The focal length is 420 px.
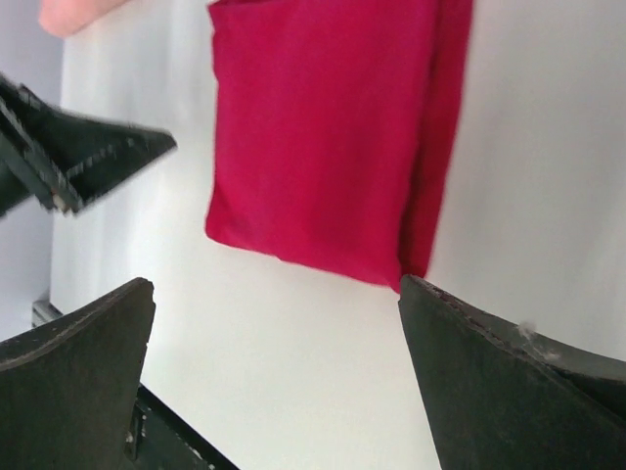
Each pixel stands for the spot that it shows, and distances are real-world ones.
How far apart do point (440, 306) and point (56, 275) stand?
73.6cm

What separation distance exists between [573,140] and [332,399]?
0.773 ft

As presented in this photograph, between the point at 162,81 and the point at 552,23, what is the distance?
38.1cm

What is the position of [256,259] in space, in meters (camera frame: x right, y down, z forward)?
(-0.051, 0.022, 0.375)

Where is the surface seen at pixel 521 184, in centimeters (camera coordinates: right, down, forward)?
(11.5, -2.8, 24.3)

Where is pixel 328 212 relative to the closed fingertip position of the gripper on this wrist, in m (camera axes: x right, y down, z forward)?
(0.023, -0.032, 0.128)

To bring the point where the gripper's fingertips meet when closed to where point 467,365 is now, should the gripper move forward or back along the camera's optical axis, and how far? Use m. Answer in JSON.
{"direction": "back", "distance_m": 0.049}

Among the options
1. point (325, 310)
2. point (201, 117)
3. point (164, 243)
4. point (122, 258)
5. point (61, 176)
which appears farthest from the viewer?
point (122, 258)

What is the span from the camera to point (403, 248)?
0.274 meters

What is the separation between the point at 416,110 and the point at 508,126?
5.2 cm

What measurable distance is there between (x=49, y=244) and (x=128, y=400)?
29.79 inches

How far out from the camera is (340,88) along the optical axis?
10.75 inches

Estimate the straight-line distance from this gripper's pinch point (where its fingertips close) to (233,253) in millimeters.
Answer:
255

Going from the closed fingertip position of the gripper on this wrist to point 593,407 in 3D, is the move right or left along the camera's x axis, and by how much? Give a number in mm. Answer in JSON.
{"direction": "right", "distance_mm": 52}

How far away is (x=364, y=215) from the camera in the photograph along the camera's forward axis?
266mm

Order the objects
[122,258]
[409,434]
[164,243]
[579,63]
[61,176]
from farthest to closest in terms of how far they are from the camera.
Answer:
[122,258]
[164,243]
[409,434]
[61,176]
[579,63]

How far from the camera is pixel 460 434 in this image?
0.104 metres

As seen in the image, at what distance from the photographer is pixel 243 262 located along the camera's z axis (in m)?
0.387

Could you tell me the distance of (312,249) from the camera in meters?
0.287

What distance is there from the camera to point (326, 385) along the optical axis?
331 millimetres

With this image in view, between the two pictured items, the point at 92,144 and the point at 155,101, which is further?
the point at 155,101

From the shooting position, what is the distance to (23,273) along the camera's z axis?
71.8 centimetres

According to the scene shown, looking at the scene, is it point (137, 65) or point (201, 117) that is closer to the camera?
point (201, 117)

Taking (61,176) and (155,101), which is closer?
(61,176)

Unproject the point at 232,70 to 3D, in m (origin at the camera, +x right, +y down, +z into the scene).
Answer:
(-0.069, -0.139, 0.349)

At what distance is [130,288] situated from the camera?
0.124 m

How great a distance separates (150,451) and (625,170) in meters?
0.542
